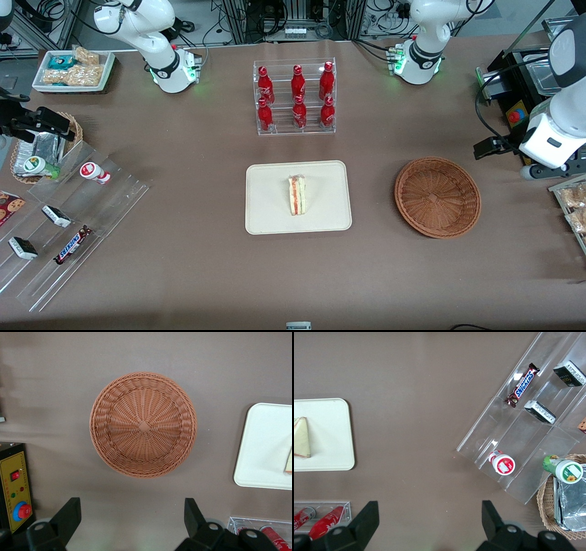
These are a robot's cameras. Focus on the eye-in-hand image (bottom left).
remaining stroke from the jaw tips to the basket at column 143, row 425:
369 mm
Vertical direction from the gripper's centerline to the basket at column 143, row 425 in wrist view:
up
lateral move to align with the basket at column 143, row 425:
right 5 mm
